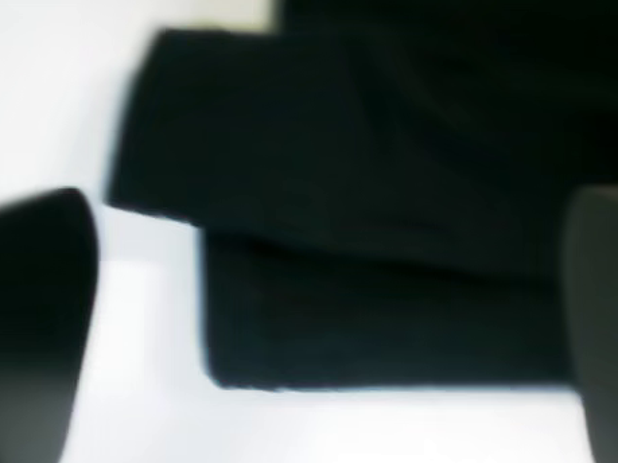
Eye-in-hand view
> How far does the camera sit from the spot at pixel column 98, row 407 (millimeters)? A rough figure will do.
197
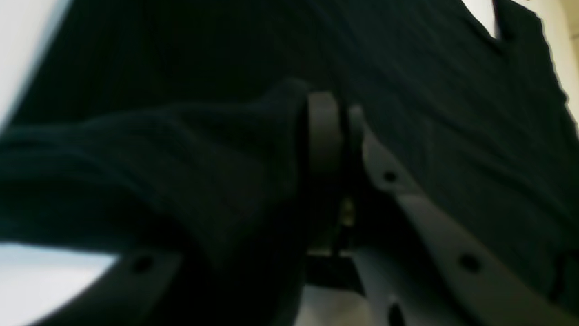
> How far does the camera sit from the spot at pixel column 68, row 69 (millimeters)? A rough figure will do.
173
